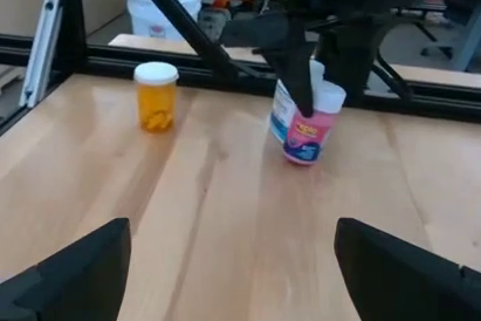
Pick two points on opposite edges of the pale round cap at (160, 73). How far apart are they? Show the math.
Physical span ≈ 4.4 cm
Endpoints: (135, 73), (177, 73)
Span in the image = 177 − 135 = 42 px
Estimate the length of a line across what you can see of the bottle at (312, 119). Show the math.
Physical span ≈ 8.2 cm
Endpoints: (293, 162), (330, 82)
Span in the image = √((330 − 293)² + (162 − 82)²) = 88 px
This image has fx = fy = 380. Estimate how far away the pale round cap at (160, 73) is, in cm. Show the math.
Depth = focal length × physical span / span in the image = 380 × 4.4 / 42 = 39.8 cm
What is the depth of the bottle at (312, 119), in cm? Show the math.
Depth = focal length × physical span / span in the image = 380 × 8.2 / 88 = 35.4 cm
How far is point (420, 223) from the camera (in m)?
0.323
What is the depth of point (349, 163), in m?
0.390
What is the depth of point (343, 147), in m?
0.416
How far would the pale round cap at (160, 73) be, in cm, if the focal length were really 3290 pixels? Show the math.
Depth = focal length × physical span / span in the image = 3290 × 4.4 / 42 = 344.7 cm
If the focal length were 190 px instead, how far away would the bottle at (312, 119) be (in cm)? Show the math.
Depth = focal length × physical span / span in the image = 190 × 8.2 / 88 = 17.7 cm
